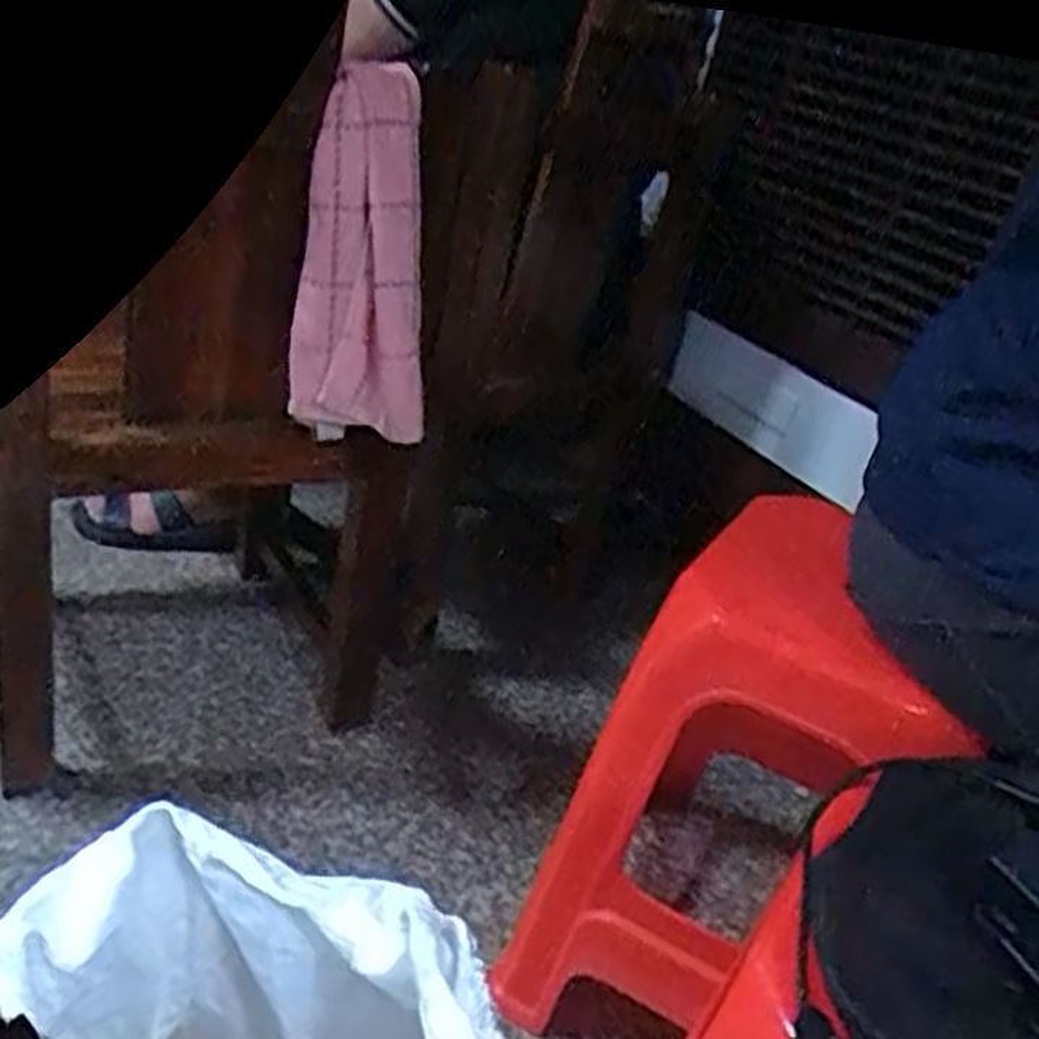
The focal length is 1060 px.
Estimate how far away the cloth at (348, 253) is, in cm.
97.2
